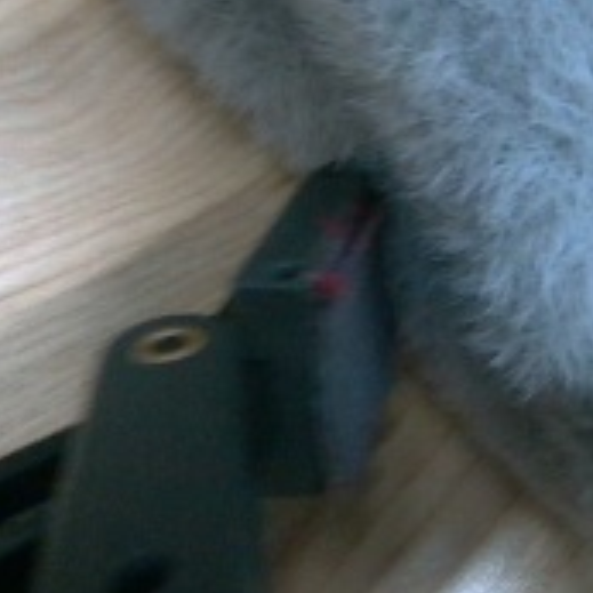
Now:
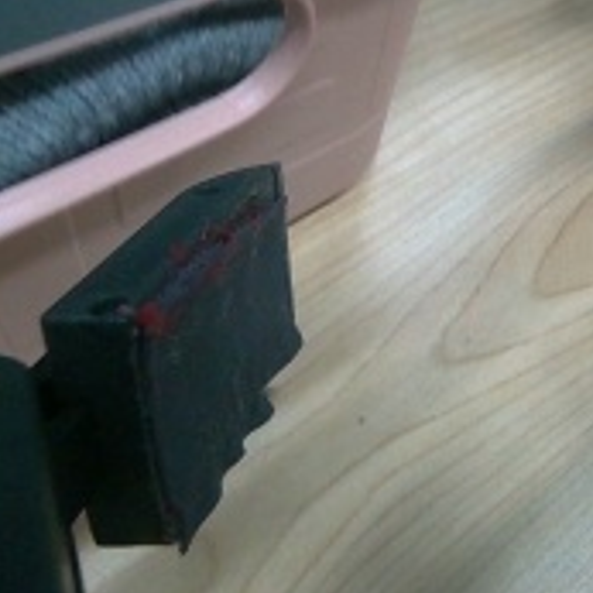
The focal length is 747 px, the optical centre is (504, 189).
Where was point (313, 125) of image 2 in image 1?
out of view
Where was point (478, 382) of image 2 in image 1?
out of view
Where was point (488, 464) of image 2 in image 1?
out of view
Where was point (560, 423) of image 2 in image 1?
out of view
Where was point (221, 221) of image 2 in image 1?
on the gripper
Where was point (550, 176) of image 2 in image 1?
out of view
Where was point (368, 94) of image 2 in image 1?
out of view
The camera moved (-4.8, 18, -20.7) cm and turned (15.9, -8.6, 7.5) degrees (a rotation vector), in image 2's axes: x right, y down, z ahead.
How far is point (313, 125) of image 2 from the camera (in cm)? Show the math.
Match in image 1: out of view, so can't triangulate
Depth by eye ≈ 13.8 cm
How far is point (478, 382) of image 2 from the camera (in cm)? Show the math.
Match in image 1: out of view, so can't triangulate
Depth by eye ≈ 15.3 cm
